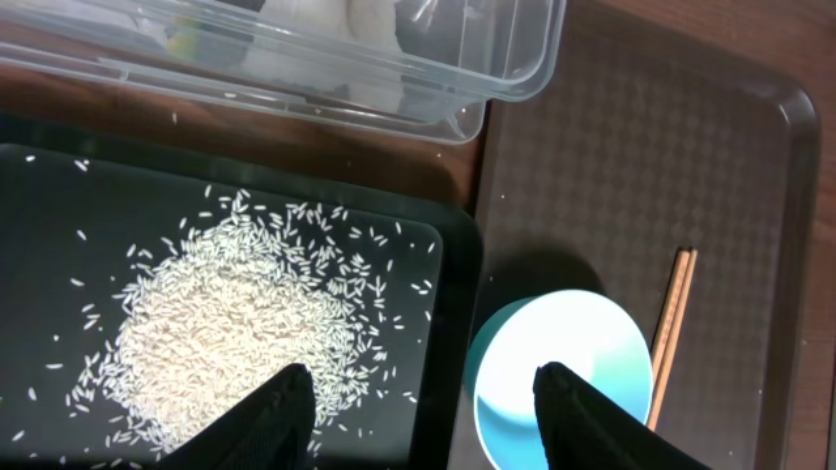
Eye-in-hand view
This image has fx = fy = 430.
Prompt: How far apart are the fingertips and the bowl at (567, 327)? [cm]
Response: roughly 21.0 cm

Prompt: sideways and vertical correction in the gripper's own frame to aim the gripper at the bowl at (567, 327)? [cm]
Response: right by 9.7 cm, then down by 10.5 cm

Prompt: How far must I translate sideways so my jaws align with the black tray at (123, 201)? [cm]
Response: left by 15.8 cm

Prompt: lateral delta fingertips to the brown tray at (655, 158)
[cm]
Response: right by 17.9 cm

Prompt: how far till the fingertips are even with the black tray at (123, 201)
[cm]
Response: roughly 13.8 cm

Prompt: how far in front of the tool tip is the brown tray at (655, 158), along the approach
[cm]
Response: roughly 24.6 cm

